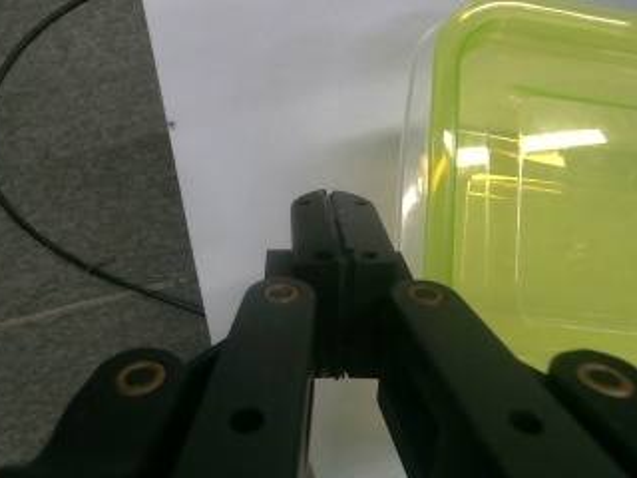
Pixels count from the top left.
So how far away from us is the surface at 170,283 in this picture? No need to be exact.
Depth: 83 cm.
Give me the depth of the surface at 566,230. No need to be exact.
Roughly 16 cm from the viewpoint.
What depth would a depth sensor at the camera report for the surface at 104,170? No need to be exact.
About 85 cm.
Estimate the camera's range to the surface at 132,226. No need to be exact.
Roughly 84 cm.
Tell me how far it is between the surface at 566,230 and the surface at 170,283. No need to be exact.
Straight line: 78 cm.
